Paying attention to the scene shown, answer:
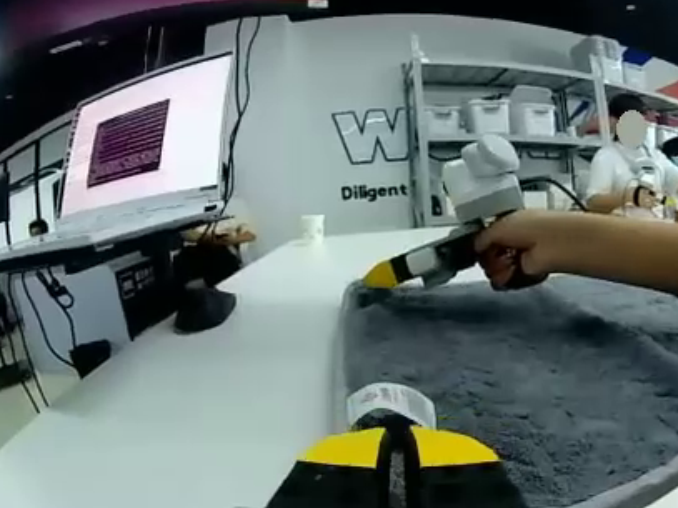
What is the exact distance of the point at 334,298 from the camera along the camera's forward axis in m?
0.44

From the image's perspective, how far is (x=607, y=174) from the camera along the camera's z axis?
129.7 cm

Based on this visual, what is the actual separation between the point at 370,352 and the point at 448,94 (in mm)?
2910

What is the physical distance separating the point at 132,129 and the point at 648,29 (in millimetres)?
4208

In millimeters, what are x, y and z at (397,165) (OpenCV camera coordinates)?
(468, -734, 2837)

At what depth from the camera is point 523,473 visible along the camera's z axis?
0.11 meters

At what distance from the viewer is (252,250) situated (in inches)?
110.74

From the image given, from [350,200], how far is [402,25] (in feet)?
5.49

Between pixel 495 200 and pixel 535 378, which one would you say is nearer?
pixel 535 378

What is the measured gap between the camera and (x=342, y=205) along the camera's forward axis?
2.90 metres

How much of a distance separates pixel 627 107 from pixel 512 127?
101.5 cm

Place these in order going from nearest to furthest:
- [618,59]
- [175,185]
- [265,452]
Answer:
[265,452]
[175,185]
[618,59]

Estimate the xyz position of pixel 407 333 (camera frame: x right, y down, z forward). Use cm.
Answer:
(5.4, 6.4, 27.6)

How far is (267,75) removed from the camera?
2.62 m

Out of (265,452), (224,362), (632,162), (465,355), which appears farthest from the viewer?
(632,162)

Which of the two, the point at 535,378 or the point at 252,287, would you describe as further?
the point at 252,287

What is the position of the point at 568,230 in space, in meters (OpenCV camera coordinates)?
(0.184, -0.021, 0.242)

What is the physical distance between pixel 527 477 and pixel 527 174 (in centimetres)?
316.1

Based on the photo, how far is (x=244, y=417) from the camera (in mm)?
193

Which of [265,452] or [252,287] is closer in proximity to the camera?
[265,452]

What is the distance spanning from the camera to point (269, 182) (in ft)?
9.04

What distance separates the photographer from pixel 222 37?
98.77 inches

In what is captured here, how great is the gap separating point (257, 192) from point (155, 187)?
238.1 centimetres
